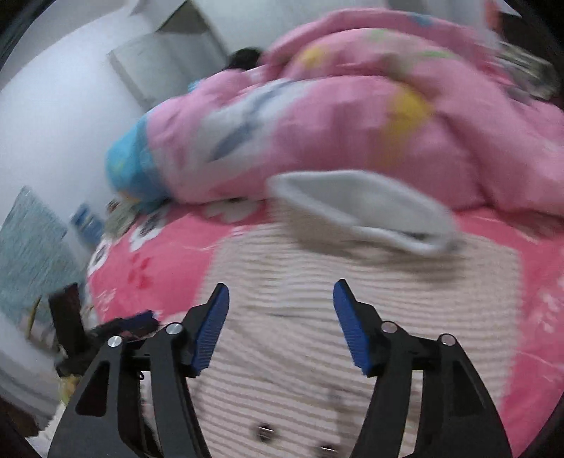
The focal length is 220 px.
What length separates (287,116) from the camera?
30.3 centimetres

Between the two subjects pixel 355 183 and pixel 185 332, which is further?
pixel 355 183

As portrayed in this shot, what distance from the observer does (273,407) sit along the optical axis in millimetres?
184

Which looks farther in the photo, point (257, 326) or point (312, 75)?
point (312, 75)

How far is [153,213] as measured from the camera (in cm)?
77.1

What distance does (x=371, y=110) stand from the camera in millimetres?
237

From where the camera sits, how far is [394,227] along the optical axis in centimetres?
20.0

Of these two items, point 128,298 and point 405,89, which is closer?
point 405,89

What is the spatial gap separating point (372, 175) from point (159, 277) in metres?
0.479

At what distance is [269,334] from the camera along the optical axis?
0.801 ft

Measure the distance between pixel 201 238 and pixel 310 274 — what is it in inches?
11.99

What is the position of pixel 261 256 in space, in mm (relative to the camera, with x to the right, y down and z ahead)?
(-27, 36, 345)

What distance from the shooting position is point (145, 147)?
513mm

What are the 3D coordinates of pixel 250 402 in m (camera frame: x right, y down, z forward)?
(-0.034, 0.198, 0.198)

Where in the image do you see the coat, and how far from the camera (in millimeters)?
(402,314), 200 millimeters

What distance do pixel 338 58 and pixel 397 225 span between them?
0.928 ft

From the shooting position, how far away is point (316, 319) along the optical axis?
0.237 metres

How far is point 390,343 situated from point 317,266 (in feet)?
0.730
